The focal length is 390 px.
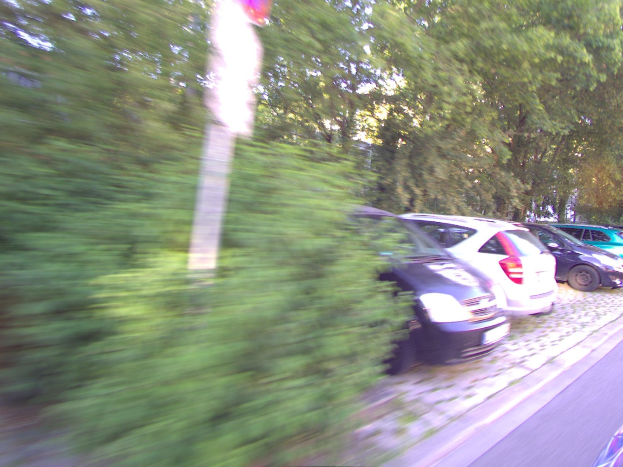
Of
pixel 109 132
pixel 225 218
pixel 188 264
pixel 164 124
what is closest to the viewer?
pixel 225 218

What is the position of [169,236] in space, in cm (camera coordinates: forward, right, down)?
(257, -93, 2)

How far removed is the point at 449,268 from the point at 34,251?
353cm

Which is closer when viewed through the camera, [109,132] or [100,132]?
[100,132]

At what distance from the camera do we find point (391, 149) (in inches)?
413

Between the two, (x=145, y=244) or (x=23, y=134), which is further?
(x=23, y=134)

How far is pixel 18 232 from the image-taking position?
129 inches

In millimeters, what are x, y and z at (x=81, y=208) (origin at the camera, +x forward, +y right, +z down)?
(3466, -2004, -212)

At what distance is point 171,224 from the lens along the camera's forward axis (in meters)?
2.51

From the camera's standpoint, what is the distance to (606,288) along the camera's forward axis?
8933 mm

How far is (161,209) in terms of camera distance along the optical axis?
8.12 ft

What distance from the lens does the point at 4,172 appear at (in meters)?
3.44

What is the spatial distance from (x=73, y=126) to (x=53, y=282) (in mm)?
1998

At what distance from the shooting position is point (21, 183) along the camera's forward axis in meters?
3.40

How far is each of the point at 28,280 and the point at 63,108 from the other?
1608 millimetres

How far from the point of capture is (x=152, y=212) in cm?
248

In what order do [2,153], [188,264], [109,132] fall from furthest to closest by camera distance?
[109,132], [2,153], [188,264]

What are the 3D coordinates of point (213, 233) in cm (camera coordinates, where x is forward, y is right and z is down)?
(241, -60, 0)

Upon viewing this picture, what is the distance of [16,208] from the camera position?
3.59 meters

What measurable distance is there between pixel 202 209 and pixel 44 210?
1596 mm

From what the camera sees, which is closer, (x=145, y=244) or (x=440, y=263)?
(x=145, y=244)

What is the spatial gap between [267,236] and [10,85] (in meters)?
2.68

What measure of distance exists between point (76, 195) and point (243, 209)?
1.80m
